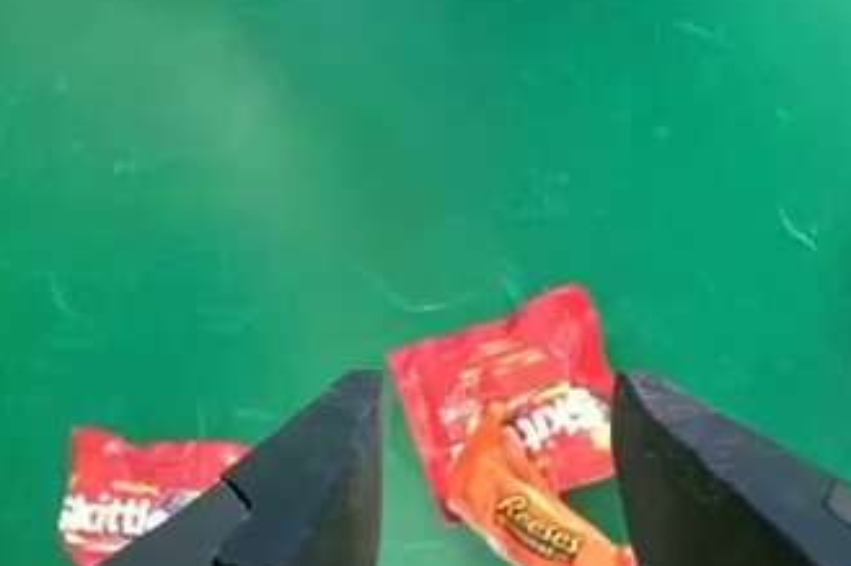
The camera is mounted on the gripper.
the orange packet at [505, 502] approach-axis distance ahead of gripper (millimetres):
153
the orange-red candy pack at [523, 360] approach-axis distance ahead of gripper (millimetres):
193
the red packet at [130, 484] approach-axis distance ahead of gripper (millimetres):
187
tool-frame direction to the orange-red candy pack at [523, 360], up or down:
down
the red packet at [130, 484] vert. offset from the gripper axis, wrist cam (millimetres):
down: 137
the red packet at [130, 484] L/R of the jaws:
left
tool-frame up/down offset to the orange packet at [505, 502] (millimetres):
down: 120
